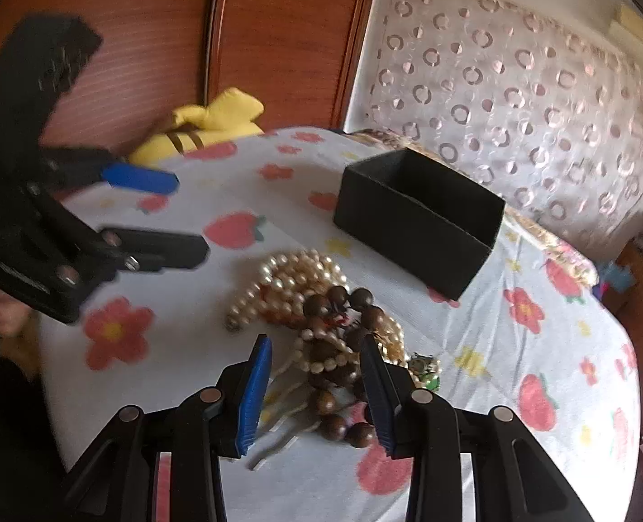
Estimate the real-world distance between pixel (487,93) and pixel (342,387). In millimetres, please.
2096 millimetres

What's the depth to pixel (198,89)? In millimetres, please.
691 millimetres

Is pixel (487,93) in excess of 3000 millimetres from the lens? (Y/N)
N

